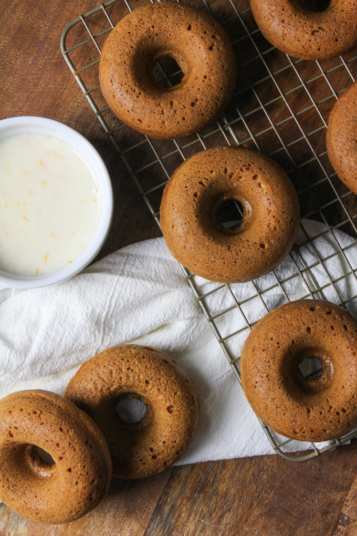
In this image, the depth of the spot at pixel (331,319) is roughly 34.8 centimeters.
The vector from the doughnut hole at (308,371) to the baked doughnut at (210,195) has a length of 12.5 centimeters.
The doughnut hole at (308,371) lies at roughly 37.4 centimeters from the camera.
